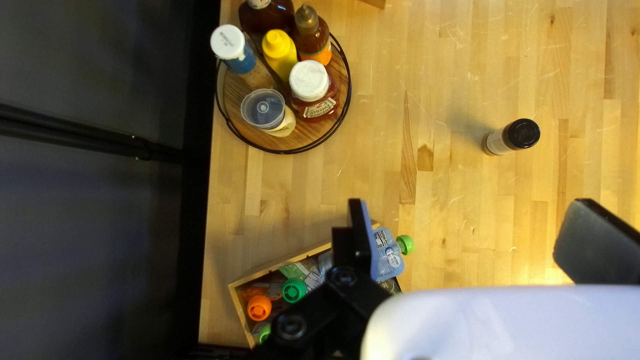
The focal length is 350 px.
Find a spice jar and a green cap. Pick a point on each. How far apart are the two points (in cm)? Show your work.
Spice jar: at (514, 138), depth ≈ 51.0 cm
Green cap: at (294, 288), depth ≈ 48.9 cm
Gap in the image plane ≈ 38.3 cm
Depth gap = 51.0 − 48.9 = 2.1 cm
Straight-line distance = √(gap in the image plane² + depth gap²) = √(38.3² + 2.1²) = 38.4 cm
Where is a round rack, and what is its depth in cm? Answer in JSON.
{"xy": [310, 134], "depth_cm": 62.4}
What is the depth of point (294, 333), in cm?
9.2
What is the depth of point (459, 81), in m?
0.627
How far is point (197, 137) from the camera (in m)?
0.906
